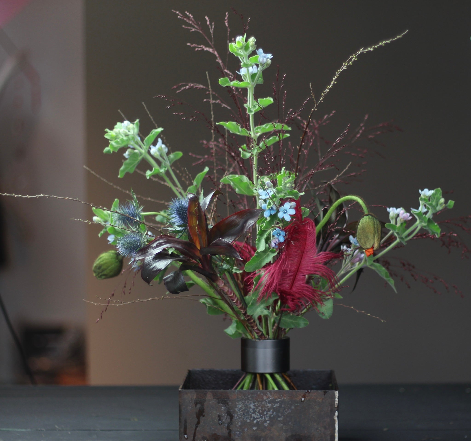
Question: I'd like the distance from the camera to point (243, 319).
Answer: 97.2 centimetres

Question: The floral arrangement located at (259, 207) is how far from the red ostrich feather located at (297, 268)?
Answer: 8.3 centimetres

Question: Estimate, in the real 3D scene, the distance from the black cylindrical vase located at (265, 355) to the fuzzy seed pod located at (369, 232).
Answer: 20.0 centimetres

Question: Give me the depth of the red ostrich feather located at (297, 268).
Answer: 90.9 centimetres

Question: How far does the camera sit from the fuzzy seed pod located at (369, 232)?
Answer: 87.1 centimetres

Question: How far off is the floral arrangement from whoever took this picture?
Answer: 92.0 centimetres

